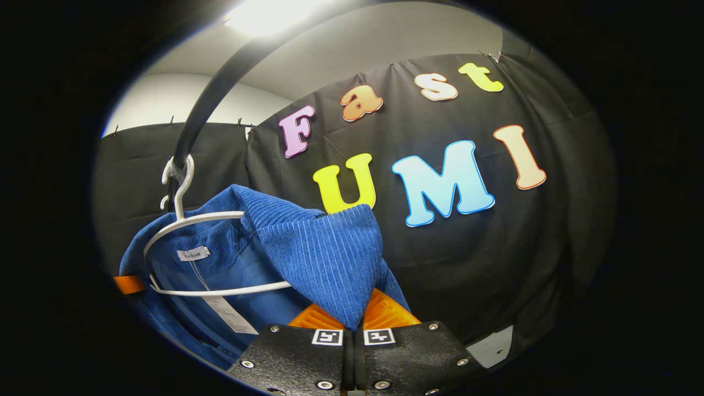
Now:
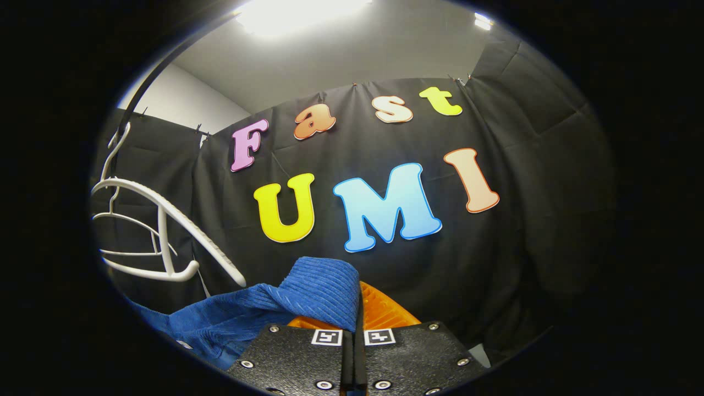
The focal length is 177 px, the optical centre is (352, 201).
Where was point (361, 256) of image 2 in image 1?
[420, 230]
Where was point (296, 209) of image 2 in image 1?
[357, 188]
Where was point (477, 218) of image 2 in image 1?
[526, 194]
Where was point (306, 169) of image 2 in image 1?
[362, 150]
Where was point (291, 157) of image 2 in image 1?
[345, 139]
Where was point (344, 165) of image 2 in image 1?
[399, 144]
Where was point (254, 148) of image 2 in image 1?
[305, 134]
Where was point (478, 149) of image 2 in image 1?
[524, 126]
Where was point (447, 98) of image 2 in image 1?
[486, 74]
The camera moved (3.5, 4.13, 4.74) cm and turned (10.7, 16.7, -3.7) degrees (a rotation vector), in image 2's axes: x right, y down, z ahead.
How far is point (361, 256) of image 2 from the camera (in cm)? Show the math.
Same point in image 1: (420, 230)
Lens distortion: too large to triangulate
Depth by eye ~ 63.9 cm
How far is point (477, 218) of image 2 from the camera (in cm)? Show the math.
Same point in image 1: (526, 194)
Lens distortion: too large to triangulate
Depth by eye ~ 59.8 cm
